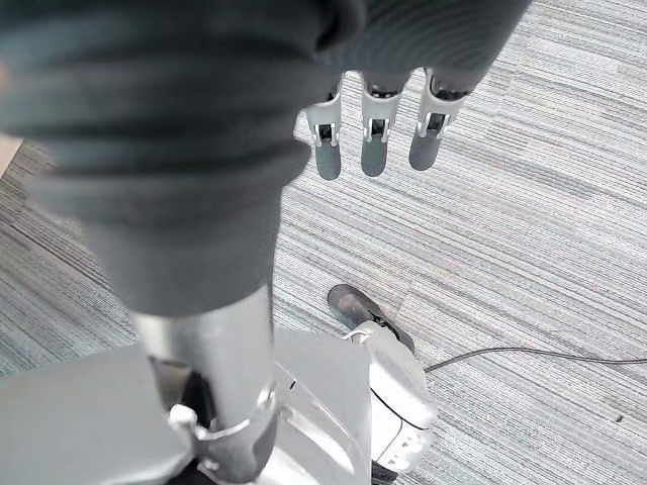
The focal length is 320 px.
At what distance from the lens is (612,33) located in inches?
22.61

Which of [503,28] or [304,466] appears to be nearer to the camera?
[503,28]

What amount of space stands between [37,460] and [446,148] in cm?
65.8

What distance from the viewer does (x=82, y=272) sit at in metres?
0.657

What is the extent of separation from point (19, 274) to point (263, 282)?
864 millimetres

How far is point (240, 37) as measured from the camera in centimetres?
4.6

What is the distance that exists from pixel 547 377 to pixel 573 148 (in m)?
0.400

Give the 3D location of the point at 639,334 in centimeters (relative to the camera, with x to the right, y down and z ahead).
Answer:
(53.8, 12.4, 51.2)

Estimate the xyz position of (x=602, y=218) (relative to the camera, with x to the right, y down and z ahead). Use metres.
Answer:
(0.504, -0.069, 0.547)

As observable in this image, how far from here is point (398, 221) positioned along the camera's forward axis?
0.592 m

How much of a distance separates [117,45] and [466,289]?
604mm

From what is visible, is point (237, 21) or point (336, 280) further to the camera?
point (336, 280)

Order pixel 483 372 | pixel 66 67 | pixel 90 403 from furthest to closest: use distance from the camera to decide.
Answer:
pixel 483 372 > pixel 90 403 > pixel 66 67

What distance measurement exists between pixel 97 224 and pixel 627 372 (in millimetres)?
734

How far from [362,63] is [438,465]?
26.36 inches

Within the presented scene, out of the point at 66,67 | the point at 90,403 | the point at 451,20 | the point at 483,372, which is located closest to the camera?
the point at 66,67

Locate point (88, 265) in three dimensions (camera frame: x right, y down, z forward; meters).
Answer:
(-0.446, 0.013, 0.653)

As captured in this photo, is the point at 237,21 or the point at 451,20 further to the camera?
the point at 451,20

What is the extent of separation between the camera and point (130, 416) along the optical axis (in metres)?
0.132

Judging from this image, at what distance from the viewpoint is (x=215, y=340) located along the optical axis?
73mm

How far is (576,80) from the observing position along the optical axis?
575 millimetres

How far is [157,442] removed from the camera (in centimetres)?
12.2

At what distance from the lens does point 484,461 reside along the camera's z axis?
1.792ft
